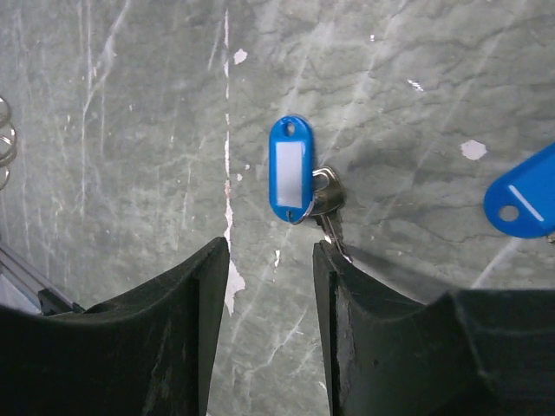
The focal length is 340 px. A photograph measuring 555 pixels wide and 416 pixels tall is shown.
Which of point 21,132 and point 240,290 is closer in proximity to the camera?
point 240,290

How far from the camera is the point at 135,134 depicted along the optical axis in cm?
23.4

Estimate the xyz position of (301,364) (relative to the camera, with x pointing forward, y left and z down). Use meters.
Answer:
(0.190, -0.010, 0.089)

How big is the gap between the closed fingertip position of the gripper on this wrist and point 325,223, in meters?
0.02

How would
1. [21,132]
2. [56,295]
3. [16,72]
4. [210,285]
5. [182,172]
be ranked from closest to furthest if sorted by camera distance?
[210,285] < [182,172] < [16,72] < [21,132] < [56,295]

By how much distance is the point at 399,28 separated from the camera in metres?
0.12

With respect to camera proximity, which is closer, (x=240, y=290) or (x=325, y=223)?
(x=325, y=223)

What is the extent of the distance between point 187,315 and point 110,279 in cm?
26.6

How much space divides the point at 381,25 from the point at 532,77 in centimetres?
5.2

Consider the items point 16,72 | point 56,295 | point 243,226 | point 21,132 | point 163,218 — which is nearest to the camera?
point 243,226

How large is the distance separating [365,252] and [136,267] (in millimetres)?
207

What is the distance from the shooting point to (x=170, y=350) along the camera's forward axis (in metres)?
0.08

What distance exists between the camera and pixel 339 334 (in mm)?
91

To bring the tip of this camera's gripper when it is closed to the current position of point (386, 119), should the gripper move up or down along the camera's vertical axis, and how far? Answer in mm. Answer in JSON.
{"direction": "up", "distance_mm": 50}

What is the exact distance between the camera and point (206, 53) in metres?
0.18

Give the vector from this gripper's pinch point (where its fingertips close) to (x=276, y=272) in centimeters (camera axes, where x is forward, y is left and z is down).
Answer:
(3.5, 0.1, 1.9)

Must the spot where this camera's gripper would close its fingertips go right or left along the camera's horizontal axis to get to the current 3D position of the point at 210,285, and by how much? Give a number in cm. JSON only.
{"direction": "left", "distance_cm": 2.3}

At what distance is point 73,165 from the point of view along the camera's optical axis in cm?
30.7

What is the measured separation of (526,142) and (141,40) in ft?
0.69

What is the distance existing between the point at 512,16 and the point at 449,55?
1.9cm

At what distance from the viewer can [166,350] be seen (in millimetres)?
76

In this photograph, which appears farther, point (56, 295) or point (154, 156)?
point (56, 295)

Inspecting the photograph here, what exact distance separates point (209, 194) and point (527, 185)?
15.4cm

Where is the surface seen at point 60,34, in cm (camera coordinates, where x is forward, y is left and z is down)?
(26.5, 17.6, -13.5)

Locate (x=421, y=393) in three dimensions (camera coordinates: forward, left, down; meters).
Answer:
(0.047, -0.019, 0.026)

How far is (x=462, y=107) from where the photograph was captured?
4.47 inches

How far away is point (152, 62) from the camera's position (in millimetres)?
206
